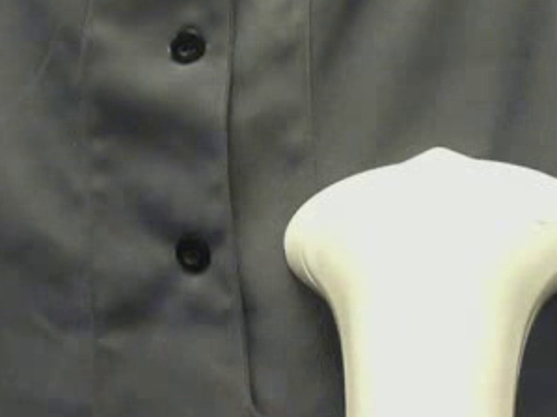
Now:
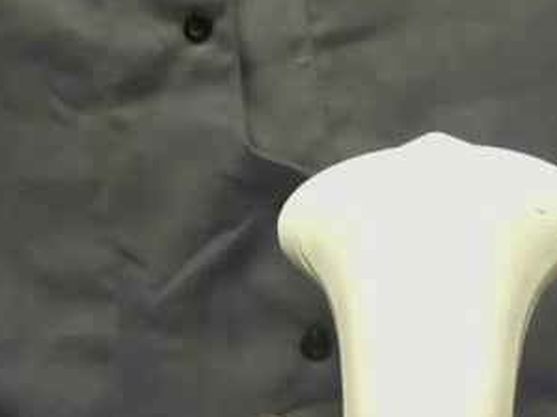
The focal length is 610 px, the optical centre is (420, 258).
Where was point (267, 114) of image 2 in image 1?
[274, 361]
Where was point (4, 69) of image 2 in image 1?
out of view
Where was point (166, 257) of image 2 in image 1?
out of view
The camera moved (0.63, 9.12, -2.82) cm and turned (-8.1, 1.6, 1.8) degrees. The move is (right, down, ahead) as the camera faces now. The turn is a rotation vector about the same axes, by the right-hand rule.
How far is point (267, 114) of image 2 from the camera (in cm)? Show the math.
In image 1: (274, 361)
Lens distortion: too large to triangulate
Depth by eye ≈ 26.6 cm
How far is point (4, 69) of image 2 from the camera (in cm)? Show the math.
In image 1: out of view, so can't triangulate
Depth by eye ≈ 25.0 cm
